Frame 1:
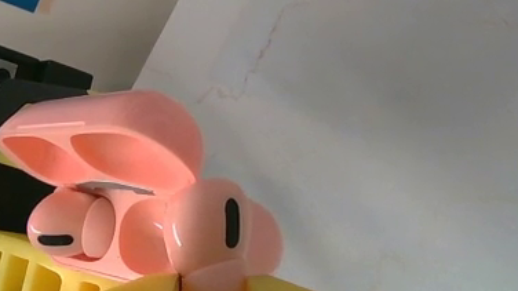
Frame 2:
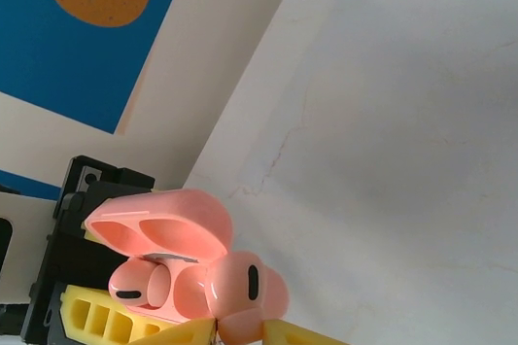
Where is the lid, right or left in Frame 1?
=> Left.
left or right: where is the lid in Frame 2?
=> Left.
